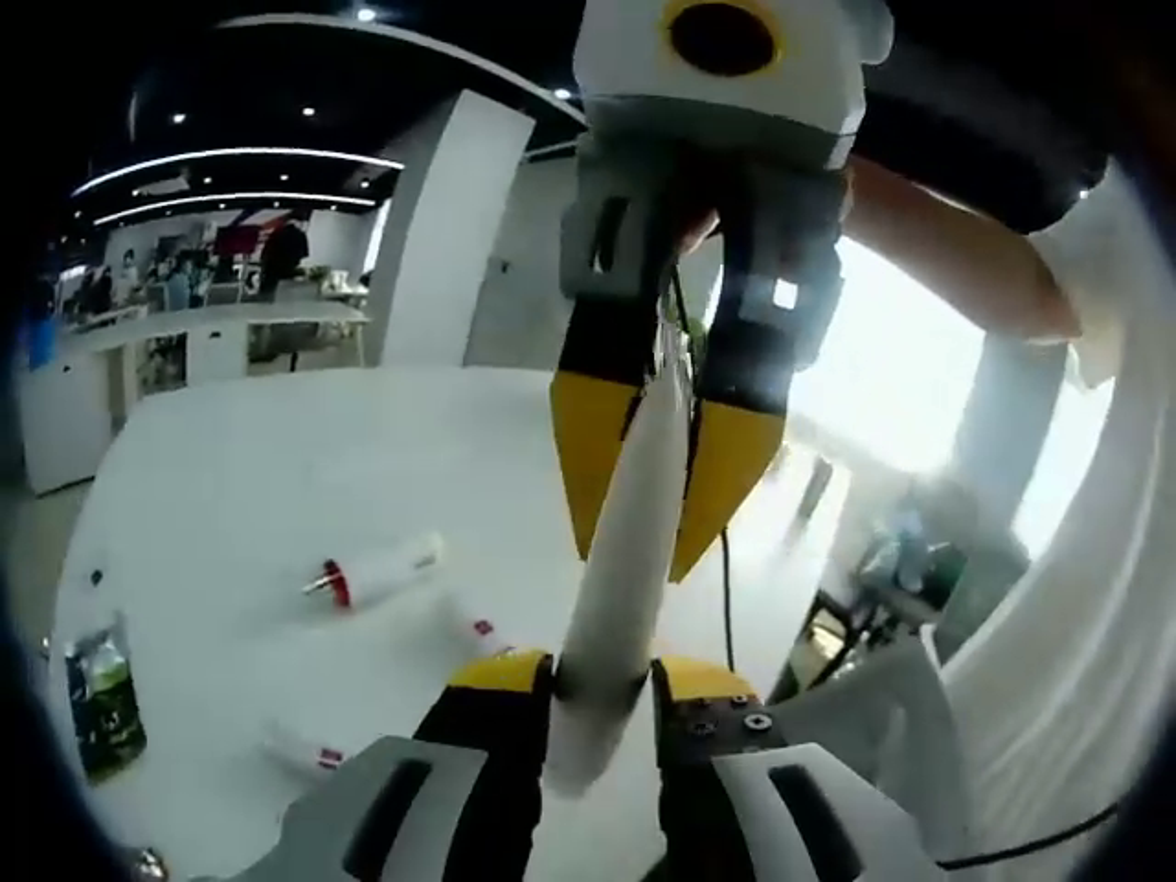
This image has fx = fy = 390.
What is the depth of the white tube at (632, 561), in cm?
9.1
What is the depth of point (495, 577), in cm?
39.2
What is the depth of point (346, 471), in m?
0.471
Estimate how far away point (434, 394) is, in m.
0.868
